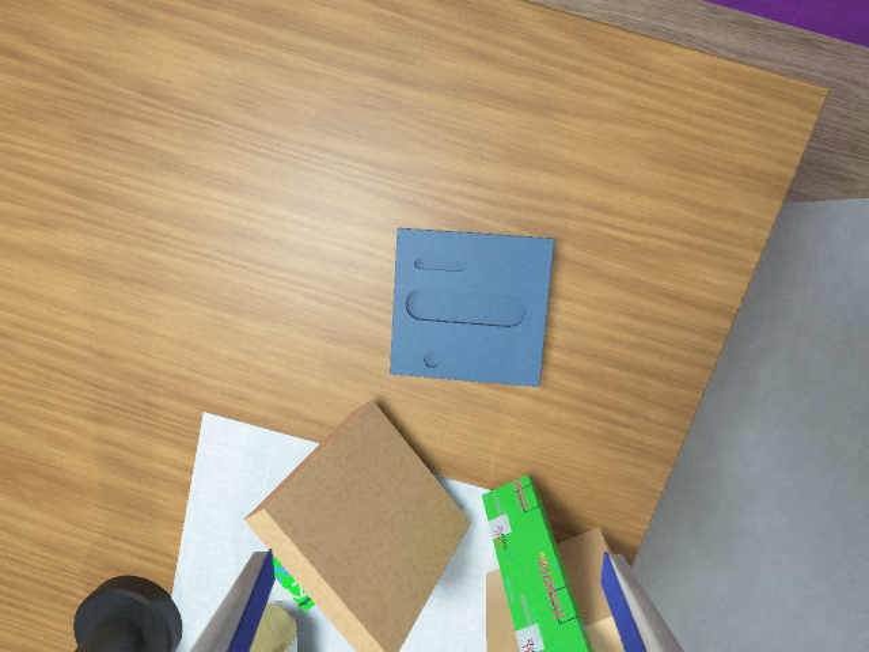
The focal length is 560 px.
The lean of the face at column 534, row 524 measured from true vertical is 27°.
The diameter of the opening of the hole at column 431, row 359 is 0.5 inches.
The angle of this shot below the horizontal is 78°.
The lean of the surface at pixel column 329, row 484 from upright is 28°.
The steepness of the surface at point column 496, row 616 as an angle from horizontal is 90°.
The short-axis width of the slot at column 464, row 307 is 0.9 inches.
